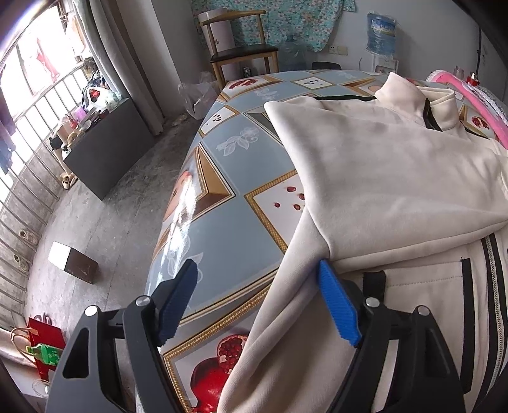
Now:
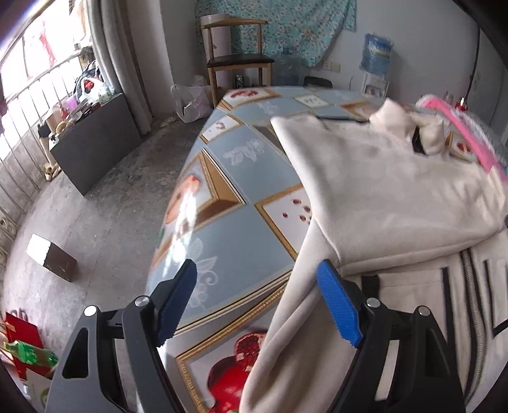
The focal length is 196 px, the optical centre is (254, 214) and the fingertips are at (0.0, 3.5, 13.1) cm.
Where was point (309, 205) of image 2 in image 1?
[303, 192]
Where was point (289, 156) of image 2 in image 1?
[283, 141]
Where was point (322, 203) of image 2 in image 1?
[315, 190]
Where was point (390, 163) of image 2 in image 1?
[399, 140]
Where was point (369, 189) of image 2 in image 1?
[373, 172]
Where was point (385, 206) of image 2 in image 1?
[392, 190]
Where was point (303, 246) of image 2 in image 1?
[293, 239]
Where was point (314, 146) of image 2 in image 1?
[310, 128]
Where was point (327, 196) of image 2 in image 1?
[322, 182]
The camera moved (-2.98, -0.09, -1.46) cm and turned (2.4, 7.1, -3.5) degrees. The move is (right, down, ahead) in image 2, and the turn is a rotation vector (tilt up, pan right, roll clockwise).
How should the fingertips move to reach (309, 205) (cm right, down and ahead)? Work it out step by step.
In image 1: (303, 192)
Lens distortion: small
With the camera's turn undone = (303, 192) rotated by (-2.4, -7.1, 3.5) degrees = (279, 203)
Disparity in x = 279 - 309 = -30 px
Pixels from centre = 279 - 254 = 25 px
Depth = (focal length * move right - pixels from centre * move ahead) / disparity = (196 * (-2.98) - 25 * (-1.46)) / (-30) = (-584.08 - (-36.5)) / (-30) = -547.58 / (-30) = 18.3 cm
Right of the camera ~ 5.3 cm
Down from the camera ~ -0.8 cm
Offset = (right, down, depth) - fingertips = (5.3, -0.8, 18.3) - (0.0, 3.5, 13.1) = (5.3, -4.3, 5.2) cm
Between the fingers? no
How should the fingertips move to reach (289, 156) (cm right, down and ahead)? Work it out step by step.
In image 1: (283, 141)
Lens distortion: small
With the camera's turn undone = (283, 141) rotated by (-2.4, -7.1, 3.5) degrees = (262, 152)
Disparity in x = 262 - 289 = -27 px
Pixels from centre = 262 - 254 = 8 px
Depth = (focal length * move right - pixels from centre * move ahead) / disparity = (196 * (-2.98) - 8 * (-1.46)) / (-27) = (-584.08 - (-11.68)) / (-27) = -572.4 / (-27) = 21.2 cm
Right of the camera ~ 4.0 cm
Down from the camera ~ -6.5 cm
Offset = (right, down, depth) - fingertips = (4.0, -6.5, 21.2) - (0.0, 3.5, 13.1) = (4.0, -10.0, 8.1) cm
Between the fingers? no
